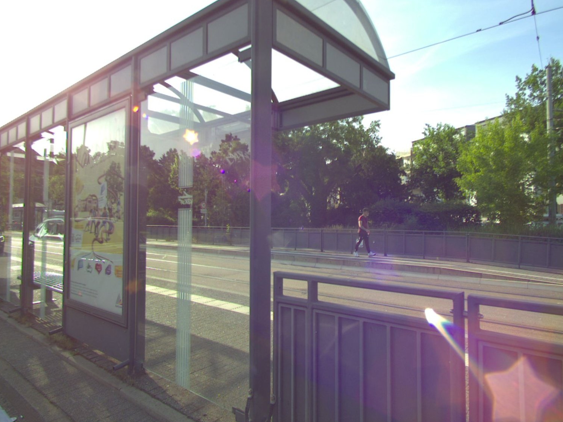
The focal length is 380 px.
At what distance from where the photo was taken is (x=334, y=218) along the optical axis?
31849 mm

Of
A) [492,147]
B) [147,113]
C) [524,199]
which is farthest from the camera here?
[492,147]

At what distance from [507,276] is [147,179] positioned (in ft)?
30.4

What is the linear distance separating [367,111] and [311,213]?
2933 centimetres

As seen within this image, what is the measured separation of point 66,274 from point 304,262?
24.0 ft

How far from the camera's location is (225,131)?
4.94 meters

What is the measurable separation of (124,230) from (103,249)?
21237mm

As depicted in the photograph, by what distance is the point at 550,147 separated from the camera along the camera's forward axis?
2262 centimetres

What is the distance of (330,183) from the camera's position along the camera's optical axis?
107 feet

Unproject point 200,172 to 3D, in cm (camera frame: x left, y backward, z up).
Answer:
(57, -262, 26)

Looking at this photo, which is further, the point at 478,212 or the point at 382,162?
the point at 382,162

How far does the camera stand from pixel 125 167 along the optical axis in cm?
302

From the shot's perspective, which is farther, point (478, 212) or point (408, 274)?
point (478, 212)

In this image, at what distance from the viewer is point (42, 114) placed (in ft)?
14.3

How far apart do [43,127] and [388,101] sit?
3823 millimetres

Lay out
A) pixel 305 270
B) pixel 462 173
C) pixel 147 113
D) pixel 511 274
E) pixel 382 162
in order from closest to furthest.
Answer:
pixel 147 113
pixel 511 274
pixel 305 270
pixel 462 173
pixel 382 162

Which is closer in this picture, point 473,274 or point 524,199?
point 473,274

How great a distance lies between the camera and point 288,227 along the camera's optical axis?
3183 cm

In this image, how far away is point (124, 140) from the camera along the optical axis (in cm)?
305

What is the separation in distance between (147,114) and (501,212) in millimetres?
22619

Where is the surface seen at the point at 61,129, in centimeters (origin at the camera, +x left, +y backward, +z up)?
(232, -390, 84)

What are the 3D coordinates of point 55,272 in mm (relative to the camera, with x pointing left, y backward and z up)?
(5381, -8850, -1428)

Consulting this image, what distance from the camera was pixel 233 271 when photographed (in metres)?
12.1
